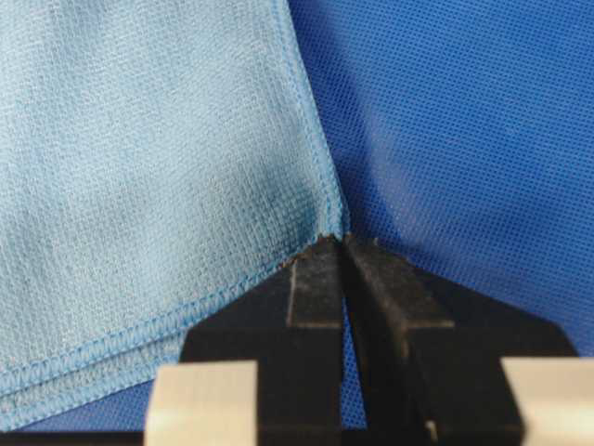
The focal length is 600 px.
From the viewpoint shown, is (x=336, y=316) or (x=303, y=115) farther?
(x=303, y=115)

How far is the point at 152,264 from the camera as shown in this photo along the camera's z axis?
168mm

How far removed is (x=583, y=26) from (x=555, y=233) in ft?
0.204

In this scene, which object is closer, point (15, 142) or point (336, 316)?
point (336, 316)

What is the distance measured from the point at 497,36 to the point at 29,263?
0.487ft

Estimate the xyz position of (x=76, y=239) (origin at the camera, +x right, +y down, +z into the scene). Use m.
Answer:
(-0.061, 0.002, 0.170)

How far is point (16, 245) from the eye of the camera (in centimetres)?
16.8

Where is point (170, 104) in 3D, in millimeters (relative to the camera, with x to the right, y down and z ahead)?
(-35, -37, 174)

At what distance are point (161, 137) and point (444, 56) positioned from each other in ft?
0.280

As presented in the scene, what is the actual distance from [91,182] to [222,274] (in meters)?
0.047

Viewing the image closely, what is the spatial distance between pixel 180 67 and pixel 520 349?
0.428 ft

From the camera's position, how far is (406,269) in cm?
12.5

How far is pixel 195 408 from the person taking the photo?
0.075m

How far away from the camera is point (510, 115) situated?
172 millimetres

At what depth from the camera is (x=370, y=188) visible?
0.560 ft

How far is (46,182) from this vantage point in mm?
171

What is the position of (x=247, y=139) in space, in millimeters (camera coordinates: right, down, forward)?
(-13, -25, 167)

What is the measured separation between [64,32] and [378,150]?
0.320 ft

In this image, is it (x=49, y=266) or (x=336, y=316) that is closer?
(x=336, y=316)

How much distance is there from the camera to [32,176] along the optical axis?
171mm

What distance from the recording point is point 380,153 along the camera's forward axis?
0.563 feet
